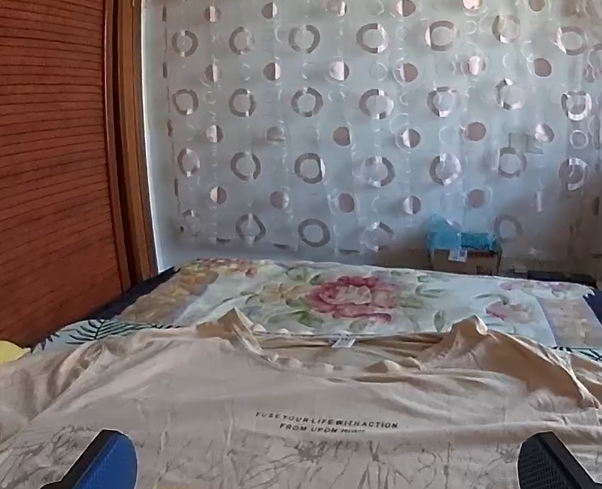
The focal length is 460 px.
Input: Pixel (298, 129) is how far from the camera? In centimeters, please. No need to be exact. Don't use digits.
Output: Two hundred seven centimetres.
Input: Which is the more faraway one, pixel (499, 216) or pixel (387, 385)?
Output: Pixel (499, 216).
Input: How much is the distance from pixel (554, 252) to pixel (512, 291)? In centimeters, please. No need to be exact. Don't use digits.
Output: Eighty-two centimetres.
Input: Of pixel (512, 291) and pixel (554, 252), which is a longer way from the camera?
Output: Pixel (554, 252).
